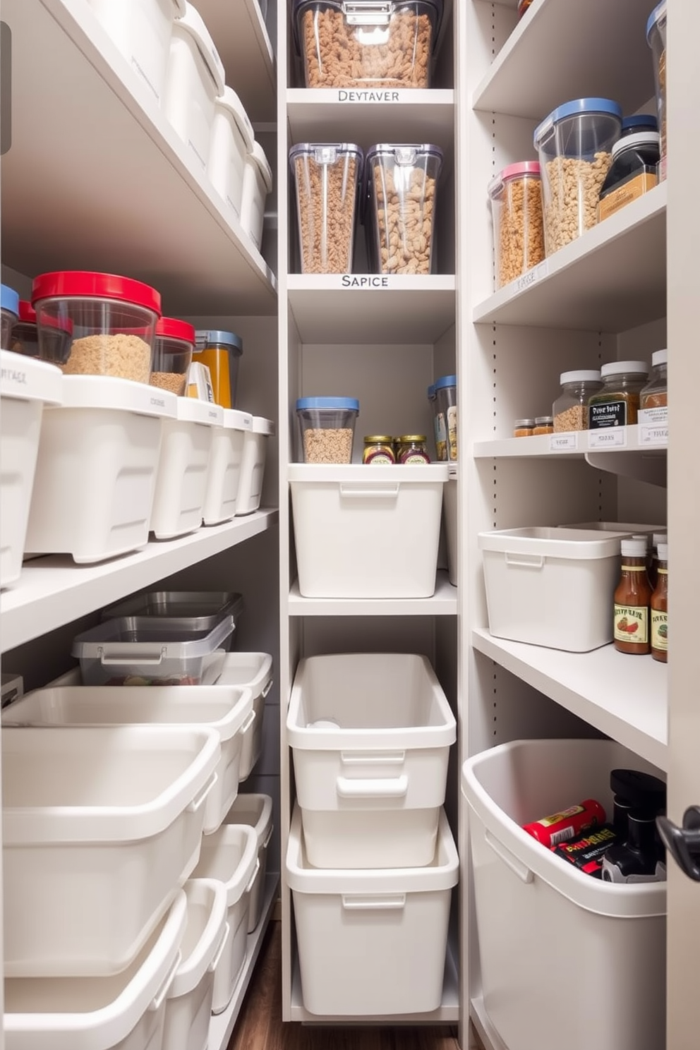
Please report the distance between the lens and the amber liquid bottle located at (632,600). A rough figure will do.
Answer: 1.16 m
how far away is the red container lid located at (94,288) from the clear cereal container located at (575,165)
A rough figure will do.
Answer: 0.71 m
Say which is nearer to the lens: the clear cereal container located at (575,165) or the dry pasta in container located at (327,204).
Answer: The clear cereal container
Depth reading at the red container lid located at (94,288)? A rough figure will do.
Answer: 0.93 m
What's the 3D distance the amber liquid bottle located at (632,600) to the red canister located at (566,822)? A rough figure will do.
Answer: 0.37 m
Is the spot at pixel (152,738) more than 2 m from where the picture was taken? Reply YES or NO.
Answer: NO
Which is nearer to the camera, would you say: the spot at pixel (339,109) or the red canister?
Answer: The red canister
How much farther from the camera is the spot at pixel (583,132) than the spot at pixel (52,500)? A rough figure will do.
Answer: 0.31 m
